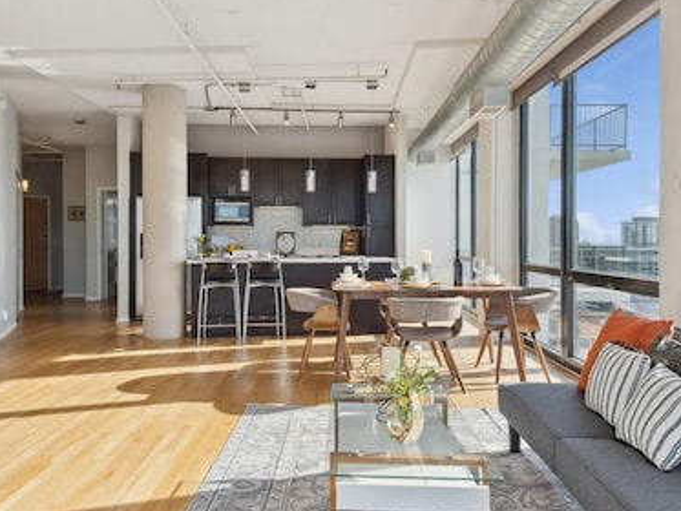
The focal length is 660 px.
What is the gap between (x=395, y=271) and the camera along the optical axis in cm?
876

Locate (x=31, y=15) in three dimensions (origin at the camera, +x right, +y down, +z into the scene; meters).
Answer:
(-2.65, -2.05, 5.62)

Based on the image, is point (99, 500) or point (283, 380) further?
point (283, 380)

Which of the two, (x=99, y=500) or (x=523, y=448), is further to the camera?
(x=523, y=448)

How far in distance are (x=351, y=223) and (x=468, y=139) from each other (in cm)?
236

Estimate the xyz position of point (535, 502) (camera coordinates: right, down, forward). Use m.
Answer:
(0.89, 1.13, 3.00)

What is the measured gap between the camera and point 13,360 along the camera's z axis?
6.50 metres

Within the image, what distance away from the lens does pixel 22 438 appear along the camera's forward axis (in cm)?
395

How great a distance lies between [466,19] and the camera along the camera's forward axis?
5838mm

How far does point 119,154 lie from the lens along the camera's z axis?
984 centimetres

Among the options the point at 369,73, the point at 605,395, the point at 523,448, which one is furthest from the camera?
the point at 369,73

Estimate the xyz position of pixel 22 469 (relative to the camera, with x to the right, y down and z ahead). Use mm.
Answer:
(-1692, 1143, 3410)

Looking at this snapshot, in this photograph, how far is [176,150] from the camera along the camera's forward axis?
27.0ft

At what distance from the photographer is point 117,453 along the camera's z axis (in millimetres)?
3687

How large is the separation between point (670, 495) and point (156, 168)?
7108mm

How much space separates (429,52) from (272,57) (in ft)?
5.37

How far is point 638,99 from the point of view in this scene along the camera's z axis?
5127 millimetres

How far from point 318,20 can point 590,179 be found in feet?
9.05

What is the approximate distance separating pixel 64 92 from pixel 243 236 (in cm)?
372

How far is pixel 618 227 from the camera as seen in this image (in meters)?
5.30

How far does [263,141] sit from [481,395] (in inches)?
283

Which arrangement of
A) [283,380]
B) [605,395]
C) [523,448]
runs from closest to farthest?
1. [605,395]
2. [523,448]
3. [283,380]

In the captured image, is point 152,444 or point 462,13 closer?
point 152,444
